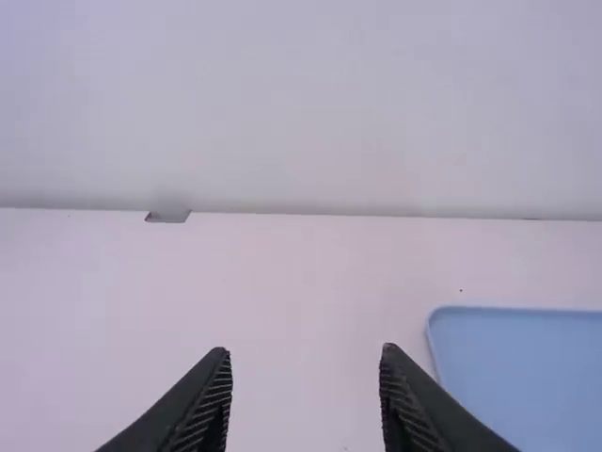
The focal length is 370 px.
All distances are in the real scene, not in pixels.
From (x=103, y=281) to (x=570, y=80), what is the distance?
2.119ft

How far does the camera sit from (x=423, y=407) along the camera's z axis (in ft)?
0.205

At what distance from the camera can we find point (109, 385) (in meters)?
0.337

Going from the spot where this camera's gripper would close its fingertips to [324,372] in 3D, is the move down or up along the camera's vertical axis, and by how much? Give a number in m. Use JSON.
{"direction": "down", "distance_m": 0.099}

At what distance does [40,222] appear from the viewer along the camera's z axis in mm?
559

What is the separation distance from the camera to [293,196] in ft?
1.939

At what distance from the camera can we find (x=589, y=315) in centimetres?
40.4

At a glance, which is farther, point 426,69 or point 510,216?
point 510,216

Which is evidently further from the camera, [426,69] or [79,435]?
[426,69]

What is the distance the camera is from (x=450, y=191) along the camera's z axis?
57.4 cm

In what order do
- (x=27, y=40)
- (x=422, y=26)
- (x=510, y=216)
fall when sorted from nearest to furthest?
1. (x=422, y=26)
2. (x=27, y=40)
3. (x=510, y=216)

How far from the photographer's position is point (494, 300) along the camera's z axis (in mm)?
425

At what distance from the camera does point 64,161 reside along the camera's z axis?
0.575 metres

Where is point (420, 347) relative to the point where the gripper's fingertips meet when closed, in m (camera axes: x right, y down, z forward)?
(0.119, 0.083, 0.277)

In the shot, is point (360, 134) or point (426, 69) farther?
point (360, 134)

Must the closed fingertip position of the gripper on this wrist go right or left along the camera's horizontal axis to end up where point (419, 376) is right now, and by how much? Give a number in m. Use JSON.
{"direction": "right", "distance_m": 0.023}

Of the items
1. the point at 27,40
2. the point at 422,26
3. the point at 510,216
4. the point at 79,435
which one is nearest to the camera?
the point at 79,435

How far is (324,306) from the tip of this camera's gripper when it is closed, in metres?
0.328

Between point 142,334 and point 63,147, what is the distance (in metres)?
0.357

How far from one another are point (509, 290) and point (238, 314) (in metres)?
0.320

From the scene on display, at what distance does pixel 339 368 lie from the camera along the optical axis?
35.2 centimetres

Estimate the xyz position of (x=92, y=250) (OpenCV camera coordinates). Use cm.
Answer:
(-28.7, 2.8, 50.2)

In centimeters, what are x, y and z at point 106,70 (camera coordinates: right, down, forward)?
(-26.5, -21.7, 49.5)

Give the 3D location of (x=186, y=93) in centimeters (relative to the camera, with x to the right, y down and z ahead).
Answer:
(-16.0, -18.9, 50.8)

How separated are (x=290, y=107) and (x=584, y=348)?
17.42 inches

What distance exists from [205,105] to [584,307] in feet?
1.761

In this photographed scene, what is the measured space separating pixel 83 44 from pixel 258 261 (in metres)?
0.364
